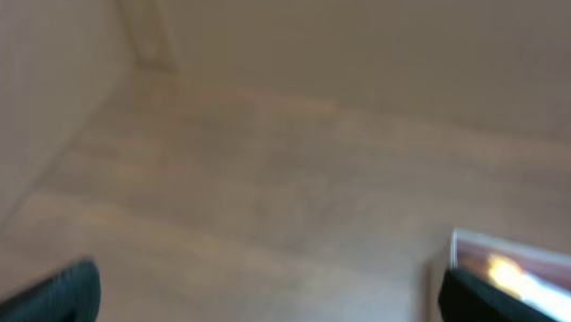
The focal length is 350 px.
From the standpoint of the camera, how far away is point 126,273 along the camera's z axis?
0.524 meters

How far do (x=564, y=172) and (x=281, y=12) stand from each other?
1.972 ft

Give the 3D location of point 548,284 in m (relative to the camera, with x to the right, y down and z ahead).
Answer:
(0.367, 0.172, 0.500)

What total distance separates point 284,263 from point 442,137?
0.410 meters

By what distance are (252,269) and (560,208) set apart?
536 mm

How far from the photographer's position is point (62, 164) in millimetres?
642

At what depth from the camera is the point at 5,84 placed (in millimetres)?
514

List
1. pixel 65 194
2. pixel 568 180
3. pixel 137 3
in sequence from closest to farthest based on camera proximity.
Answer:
pixel 65 194, pixel 568 180, pixel 137 3

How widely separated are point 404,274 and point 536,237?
0.234 meters

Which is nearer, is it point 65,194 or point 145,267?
point 145,267

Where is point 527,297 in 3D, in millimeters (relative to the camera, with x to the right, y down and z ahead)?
(310, 175, 460)

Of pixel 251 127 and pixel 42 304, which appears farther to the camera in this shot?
pixel 251 127

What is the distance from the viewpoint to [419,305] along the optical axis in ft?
1.674

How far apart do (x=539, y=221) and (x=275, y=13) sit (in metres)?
0.583

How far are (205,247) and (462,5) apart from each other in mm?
561

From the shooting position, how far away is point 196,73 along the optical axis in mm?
812

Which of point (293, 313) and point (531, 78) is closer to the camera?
point (293, 313)

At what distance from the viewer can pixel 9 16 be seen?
49.6 centimetres

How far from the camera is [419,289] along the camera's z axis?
52.4 centimetres

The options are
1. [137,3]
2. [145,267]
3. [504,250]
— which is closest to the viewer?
[504,250]

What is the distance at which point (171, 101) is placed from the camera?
0.754 m

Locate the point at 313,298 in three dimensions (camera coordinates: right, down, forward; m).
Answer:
(0.040, 0.199, 0.511)

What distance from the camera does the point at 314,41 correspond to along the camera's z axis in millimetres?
675
